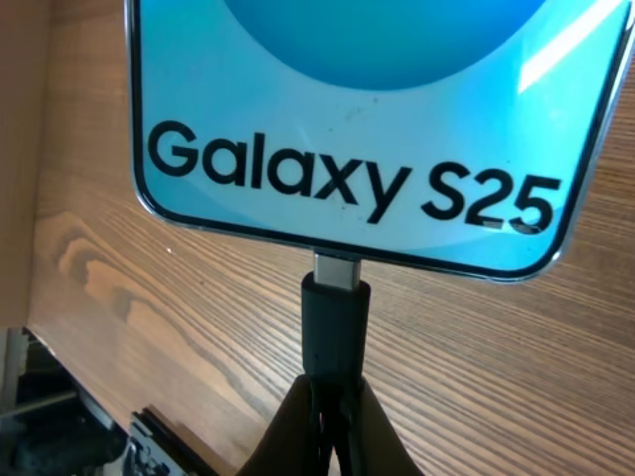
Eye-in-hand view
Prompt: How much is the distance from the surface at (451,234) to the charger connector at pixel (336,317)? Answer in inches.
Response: I get 1.1 inches.

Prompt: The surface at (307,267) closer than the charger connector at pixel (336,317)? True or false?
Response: false

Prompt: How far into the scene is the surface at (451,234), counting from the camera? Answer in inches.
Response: That's 2.5 inches.

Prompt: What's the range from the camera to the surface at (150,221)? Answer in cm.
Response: 51.5 centimetres, roughly.

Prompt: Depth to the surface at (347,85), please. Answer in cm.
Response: 6.0 centimetres from the camera.

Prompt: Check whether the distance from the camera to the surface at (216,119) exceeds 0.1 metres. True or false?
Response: false

